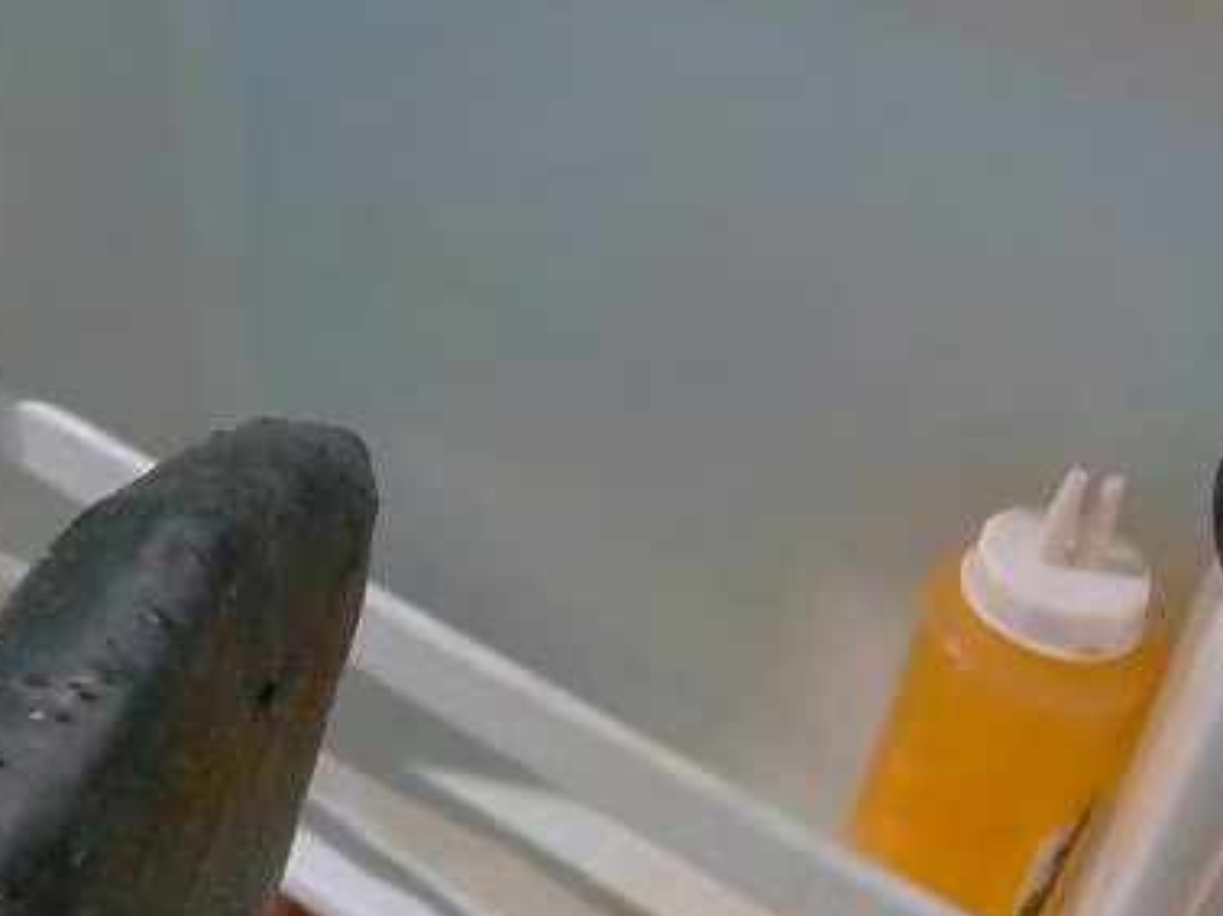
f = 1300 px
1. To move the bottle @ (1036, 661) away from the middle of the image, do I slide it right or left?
right
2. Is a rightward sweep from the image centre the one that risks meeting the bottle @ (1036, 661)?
yes
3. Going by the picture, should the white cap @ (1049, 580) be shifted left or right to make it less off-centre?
left
